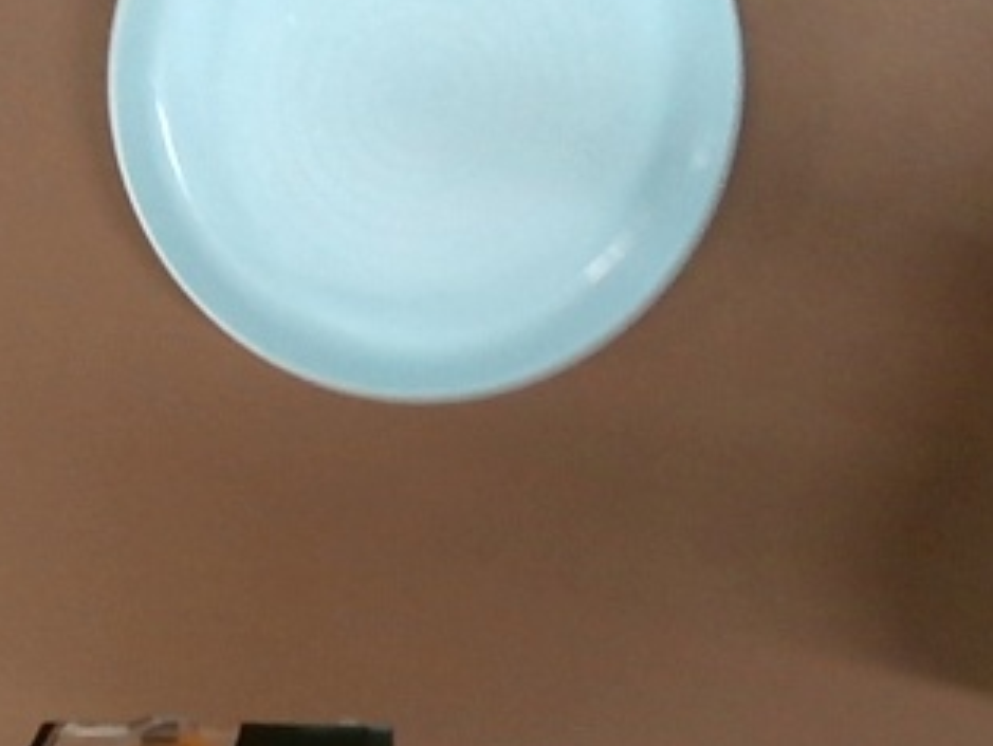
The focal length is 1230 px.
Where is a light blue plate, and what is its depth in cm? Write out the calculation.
Position in the image: (429, 74)
Edges: (109, 77), (740, 77)
Span in pixels = 740 − 109 = 631 px
Actual span ≈ 18.7 cm
Depth = focal length × actual span ÷ span in pixels = 1230 × 18.7 ÷ 631 = 36.5 cm
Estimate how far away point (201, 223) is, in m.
0.387
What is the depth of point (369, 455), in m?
0.430
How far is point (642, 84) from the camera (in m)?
0.376
